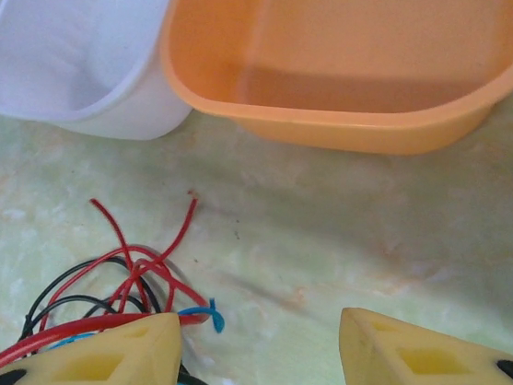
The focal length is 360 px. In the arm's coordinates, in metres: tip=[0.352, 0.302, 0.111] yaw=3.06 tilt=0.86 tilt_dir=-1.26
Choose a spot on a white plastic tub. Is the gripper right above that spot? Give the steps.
White plastic tub: pixel (69, 58)
Going straight down, the gripper lands at: (338, 320)
Error right in the image ≈ -0.202 m
Error up in the image ≈ 0.209 m
Image right, in the arm's axes = (cos(yaw), sin(yaw)) = (cos(3.06), sin(3.06)) = (-0.997, 0.082)
Image up, in the arm's axes = (-sin(yaw), cos(yaw)) = (-0.082, -0.997)
Move = error right × image right + error up × image up = -0.202 × (-0.997, 0.082) + 0.209 × (-0.082, -0.997) = (0.184, -0.225) m
New position = tip + move = (0.352, 0.302) + (0.184, -0.225) = (0.536, 0.077) m
Distance to move = √(0.184² + (-0.225)²) = 0.291 m
Lined up (within 0.02 m)? 0.291 ≥ 0.02, so no
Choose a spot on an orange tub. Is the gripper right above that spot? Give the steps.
Orange tub: pixel (366, 58)
Going straight down, the gripper lands at: (338, 320)
Error right in the image ≈ 0.031 m
Error up in the image ≈ 0.137 m
Image right, in the arm's axes = (cos(yaw), sin(yaw)) = (cos(3.06), sin(3.06)) = (-0.997, 0.082)
Image up, in the arm's axes = (-sin(yaw), cos(yaw)) = (-0.082, -0.997)
Move = error right × image right + error up × image up = 0.031 × (-0.997, 0.082) + 0.137 × (-0.082, -0.997) = (-0.042, -0.134) m
New position = tip + move = (0.352, 0.302) + (-0.042, -0.134) = (0.310, 0.168) m
Distance to move = √((-0.042)² + (-0.134)²) = 0.140 m
Lined up (within 0.02 m)? 0.140 ≥ 0.02, so no
